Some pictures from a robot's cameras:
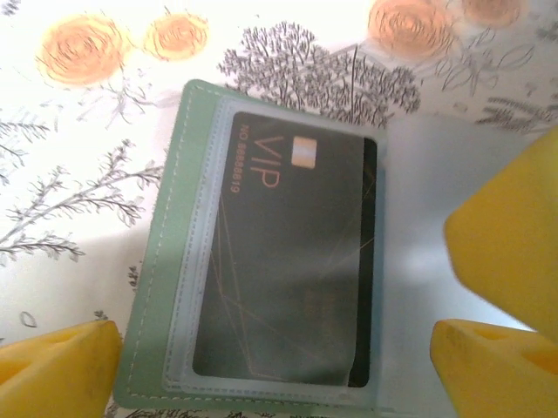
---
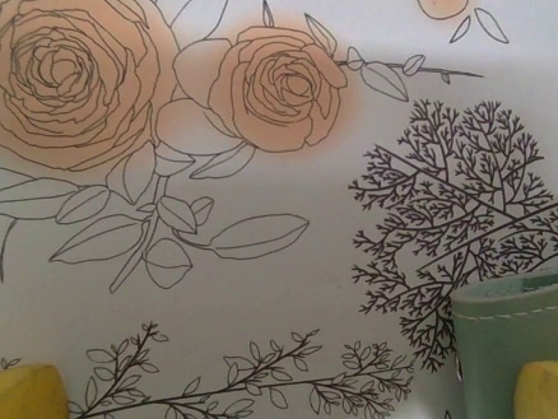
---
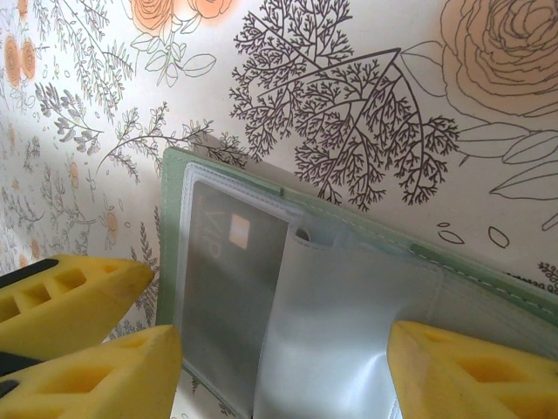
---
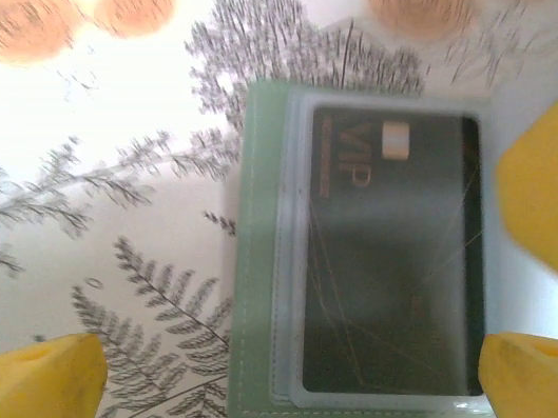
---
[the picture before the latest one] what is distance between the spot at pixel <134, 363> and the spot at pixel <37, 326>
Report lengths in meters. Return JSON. {"answer_m": 0.079}
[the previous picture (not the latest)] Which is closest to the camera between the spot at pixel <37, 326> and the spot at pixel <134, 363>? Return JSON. {"answer": "spot at pixel <134, 363>"}
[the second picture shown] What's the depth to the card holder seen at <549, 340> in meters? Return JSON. {"answer_m": 0.093}
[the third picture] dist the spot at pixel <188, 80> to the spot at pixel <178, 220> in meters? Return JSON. {"answer_m": 0.059}
